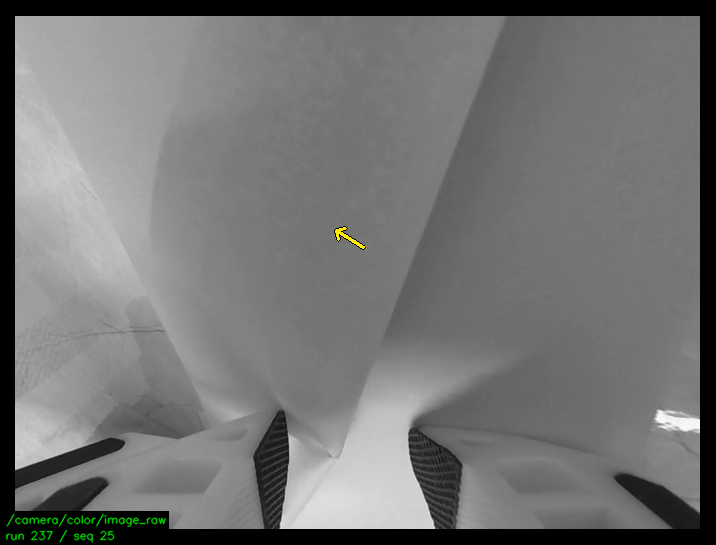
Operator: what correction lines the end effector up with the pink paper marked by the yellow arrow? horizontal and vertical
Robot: 0.4 centimeters to the left; 5.0 centimeters up
